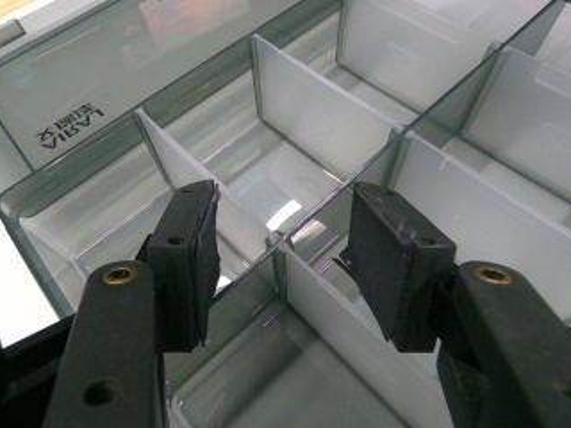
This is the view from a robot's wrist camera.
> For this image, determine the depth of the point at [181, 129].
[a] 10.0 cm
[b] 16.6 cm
[b]
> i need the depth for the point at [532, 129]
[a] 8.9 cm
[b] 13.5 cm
[b]
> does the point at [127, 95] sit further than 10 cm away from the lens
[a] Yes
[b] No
[a]
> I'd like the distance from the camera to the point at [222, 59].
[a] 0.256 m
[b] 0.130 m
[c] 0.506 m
[b]
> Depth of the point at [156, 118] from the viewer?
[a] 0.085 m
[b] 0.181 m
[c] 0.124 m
[c]
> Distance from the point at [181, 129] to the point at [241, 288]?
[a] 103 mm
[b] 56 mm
[a]
